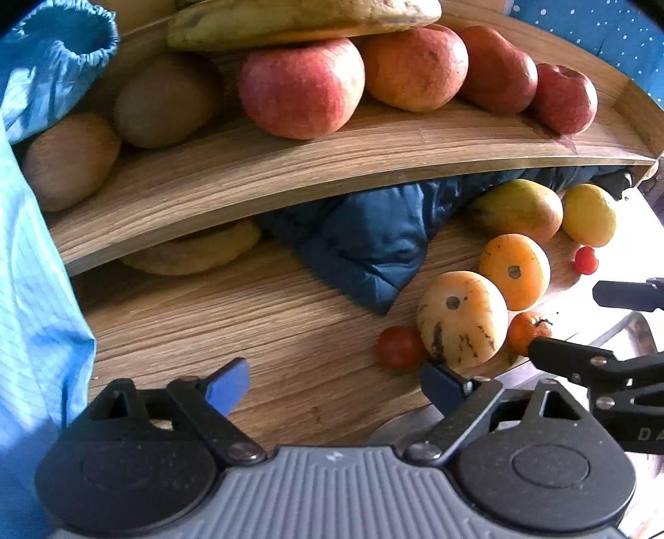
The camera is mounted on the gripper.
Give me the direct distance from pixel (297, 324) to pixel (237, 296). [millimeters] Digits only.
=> 40
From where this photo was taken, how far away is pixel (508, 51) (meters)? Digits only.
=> 0.130
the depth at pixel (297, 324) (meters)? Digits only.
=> 0.173
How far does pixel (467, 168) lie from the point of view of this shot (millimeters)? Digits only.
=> 156
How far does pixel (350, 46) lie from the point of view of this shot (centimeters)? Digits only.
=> 10.9
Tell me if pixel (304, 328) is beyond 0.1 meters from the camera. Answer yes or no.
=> yes
